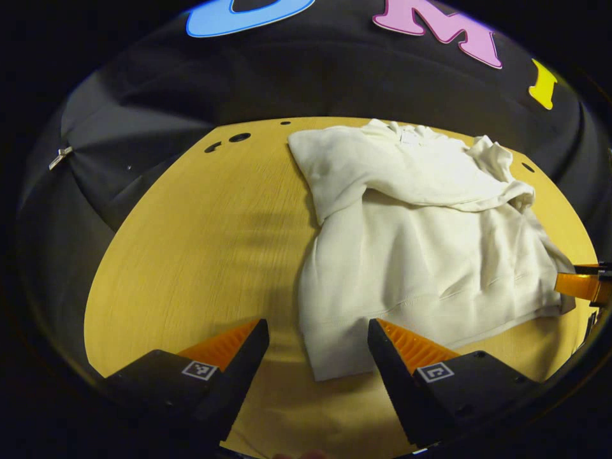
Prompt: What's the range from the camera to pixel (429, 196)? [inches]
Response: About 8.3 in.

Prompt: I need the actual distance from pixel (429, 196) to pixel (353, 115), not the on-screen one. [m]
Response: About 0.375 m.

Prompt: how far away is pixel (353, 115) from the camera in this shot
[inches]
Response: About 17.4 in.

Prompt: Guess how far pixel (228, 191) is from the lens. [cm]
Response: About 28.9 cm.

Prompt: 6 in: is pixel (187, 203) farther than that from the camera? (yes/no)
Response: Yes.

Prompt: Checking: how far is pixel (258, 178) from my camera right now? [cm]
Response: About 30.2 cm.

